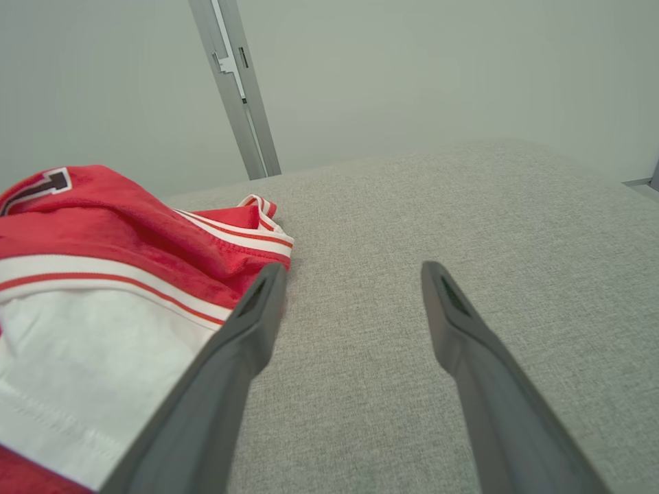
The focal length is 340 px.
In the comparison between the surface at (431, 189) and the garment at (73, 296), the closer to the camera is the garment at (73, 296).
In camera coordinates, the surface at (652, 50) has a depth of 66 centimeters.
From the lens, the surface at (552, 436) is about 6 centimeters away.
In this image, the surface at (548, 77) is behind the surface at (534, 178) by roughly 34 centimeters.
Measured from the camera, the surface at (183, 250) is 21 centimeters away.
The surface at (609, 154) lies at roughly 79 centimeters from the camera.
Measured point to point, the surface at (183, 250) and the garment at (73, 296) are 7 centimeters apart.
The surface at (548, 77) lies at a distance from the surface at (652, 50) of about 23 centimeters.
